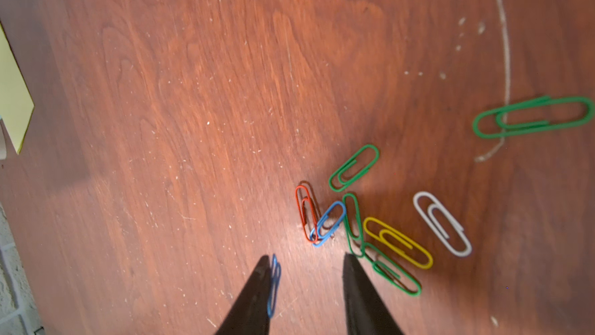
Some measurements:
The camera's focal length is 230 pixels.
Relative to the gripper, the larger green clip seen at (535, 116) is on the right.
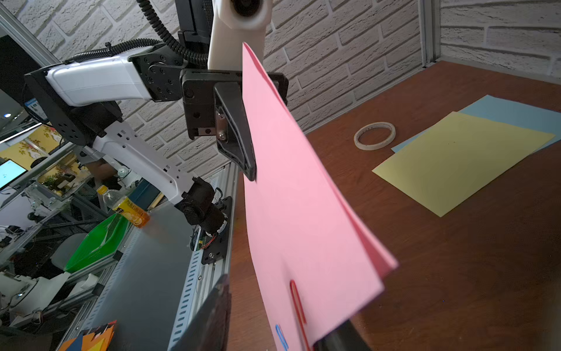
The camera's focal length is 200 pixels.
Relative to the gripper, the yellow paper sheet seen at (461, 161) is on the right.
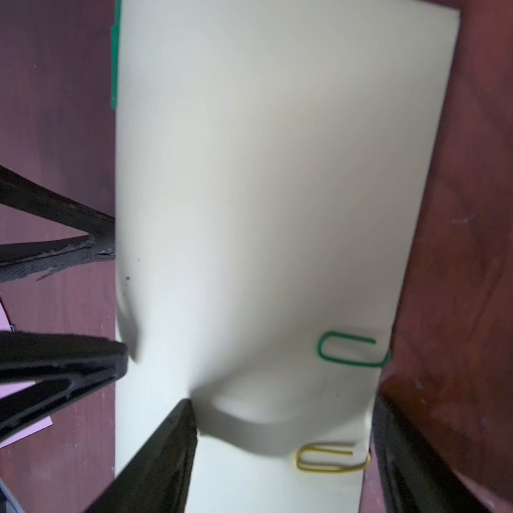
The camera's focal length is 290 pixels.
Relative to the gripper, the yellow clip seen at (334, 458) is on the right.
